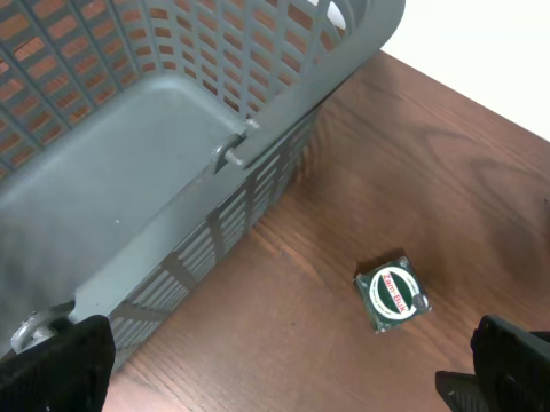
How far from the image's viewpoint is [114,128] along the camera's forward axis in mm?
471

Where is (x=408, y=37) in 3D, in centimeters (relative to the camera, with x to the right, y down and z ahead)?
(18.8, -23.9, 51.5)

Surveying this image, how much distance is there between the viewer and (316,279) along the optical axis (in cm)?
42.0

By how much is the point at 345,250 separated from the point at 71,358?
1.225 ft

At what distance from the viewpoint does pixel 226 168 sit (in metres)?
0.17

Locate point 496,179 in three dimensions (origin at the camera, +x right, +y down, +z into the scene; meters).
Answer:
(0.295, -0.036, 0.480)

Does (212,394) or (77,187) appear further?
(77,187)

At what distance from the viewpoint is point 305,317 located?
40.4cm

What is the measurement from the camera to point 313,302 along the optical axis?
16.14 inches

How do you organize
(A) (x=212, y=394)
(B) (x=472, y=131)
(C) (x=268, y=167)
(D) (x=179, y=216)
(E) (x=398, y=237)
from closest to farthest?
1. (D) (x=179, y=216)
2. (C) (x=268, y=167)
3. (A) (x=212, y=394)
4. (E) (x=398, y=237)
5. (B) (x=472, y=131)

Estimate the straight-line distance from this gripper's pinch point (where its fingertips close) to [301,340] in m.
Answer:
0.32

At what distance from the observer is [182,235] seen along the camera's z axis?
162 millimetres

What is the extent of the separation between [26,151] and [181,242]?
35.9cm

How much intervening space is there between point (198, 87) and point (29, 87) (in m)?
0.19

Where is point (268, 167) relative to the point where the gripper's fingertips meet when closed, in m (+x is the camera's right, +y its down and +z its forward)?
(-0.007, -0.061, 0.169)

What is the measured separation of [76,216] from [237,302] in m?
0.21

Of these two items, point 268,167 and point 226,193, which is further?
point 268,167

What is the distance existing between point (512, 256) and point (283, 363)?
0.30 metres

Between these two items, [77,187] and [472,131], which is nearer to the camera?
[77,187]

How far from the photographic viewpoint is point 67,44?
378 millimetres

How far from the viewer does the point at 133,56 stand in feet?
1.48

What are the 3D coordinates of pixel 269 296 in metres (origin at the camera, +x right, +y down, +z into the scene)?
(-0.005, 0.100, 0.410)

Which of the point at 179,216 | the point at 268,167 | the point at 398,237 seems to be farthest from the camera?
the point at 398,237

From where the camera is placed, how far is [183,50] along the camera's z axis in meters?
0.44

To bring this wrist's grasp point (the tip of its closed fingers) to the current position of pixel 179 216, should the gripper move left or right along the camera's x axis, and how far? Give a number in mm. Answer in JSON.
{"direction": "left", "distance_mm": 45}

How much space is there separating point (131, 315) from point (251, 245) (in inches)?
7.92

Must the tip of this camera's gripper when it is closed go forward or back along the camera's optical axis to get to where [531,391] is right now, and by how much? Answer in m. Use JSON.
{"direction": "back", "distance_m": 0.028}
